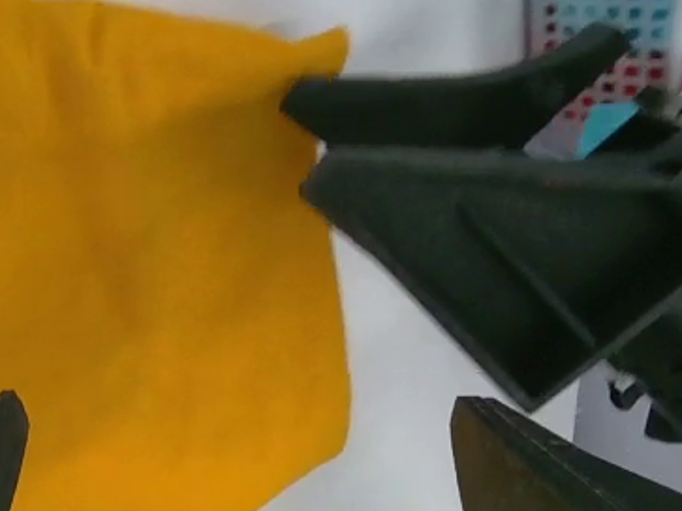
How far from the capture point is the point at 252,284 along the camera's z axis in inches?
11.48

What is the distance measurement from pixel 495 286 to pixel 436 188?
1.21 inches

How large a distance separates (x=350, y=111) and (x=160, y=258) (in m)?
0.09

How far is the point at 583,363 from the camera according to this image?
18.7 cm

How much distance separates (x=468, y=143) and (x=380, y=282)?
14.7cm

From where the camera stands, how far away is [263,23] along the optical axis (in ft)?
1.00

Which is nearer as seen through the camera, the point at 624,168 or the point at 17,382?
the point at 624,168

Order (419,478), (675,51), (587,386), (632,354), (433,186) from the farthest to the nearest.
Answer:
(587,386)
(419,478)
(675,51)
(632,354)
(433,186)

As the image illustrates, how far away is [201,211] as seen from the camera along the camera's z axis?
0.27 m

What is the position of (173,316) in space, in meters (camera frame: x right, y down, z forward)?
(-0.060, 0.022, 0.258)

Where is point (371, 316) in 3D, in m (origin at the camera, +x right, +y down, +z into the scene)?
(0.016, 0.034, 0.409)

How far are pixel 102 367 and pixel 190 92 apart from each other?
0.10m

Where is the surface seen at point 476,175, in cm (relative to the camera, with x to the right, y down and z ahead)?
(3.1, -1.8, 17.9)

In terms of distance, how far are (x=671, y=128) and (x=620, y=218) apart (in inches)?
3.31

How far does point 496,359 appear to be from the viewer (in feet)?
0.62

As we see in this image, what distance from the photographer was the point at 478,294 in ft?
0.63

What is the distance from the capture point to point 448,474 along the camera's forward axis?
53.1cm

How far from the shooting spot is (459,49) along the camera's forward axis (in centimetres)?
43.3

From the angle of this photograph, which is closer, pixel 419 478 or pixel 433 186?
pixel 433 186

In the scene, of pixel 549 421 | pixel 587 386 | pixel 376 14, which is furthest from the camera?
pixel 587 386

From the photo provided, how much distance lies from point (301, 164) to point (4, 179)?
0.12 m

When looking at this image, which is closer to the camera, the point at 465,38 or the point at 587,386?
the point at 465,38

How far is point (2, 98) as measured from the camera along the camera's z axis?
0.20 meters
